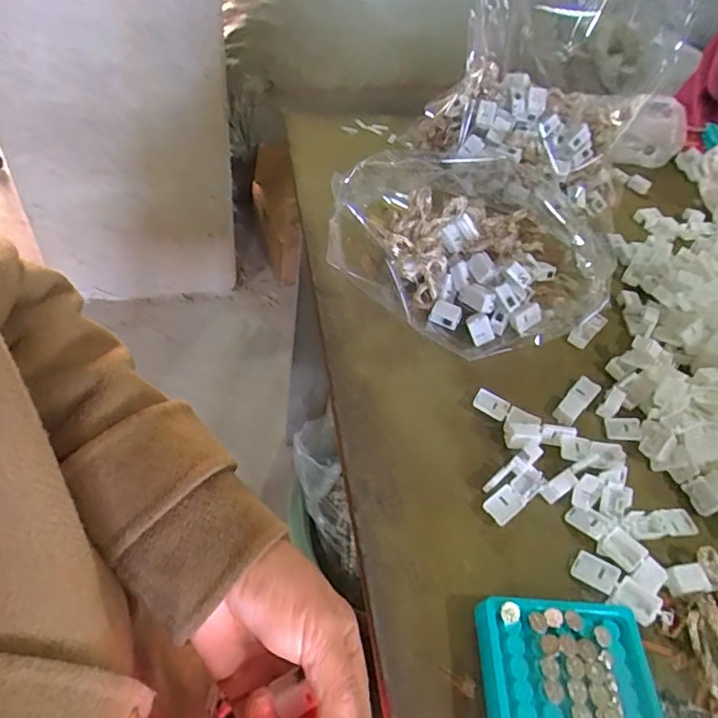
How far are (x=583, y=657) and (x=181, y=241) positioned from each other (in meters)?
1.176

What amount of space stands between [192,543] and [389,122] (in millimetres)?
601

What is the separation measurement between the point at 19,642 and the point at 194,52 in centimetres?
99.5

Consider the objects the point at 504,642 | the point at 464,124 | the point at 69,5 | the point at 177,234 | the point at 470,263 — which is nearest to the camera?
the point at 504,642

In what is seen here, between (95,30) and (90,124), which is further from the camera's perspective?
(90,124)

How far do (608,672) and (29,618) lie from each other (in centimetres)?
29.6

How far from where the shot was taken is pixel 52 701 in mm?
184

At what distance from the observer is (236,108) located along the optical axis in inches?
49.66

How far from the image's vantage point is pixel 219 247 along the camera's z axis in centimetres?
130.3

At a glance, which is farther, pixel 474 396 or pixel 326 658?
pixel 474 396

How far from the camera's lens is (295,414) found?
42.43 inches

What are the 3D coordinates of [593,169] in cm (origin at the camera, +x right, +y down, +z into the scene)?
(24.5, -19.8, 56.0)

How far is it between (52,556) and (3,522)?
0.022m

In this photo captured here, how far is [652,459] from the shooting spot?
1.403ft

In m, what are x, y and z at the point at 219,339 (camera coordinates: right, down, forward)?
(-0.356, -0.050, 1.374)

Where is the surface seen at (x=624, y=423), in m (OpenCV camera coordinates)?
(0.221, 0.054, 0.447)

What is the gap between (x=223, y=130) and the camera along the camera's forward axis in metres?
1.072

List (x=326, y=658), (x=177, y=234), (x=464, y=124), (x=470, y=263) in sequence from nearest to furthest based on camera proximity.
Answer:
(x=326, y=658), (x=470, y=263), (x=464, y=124), (x=177, y=234)

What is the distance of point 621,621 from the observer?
0.329m

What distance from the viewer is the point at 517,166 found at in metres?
0.572

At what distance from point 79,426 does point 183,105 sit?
3.043 feet

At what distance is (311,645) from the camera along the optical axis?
24.7 cm

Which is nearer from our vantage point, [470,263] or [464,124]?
[470,263]
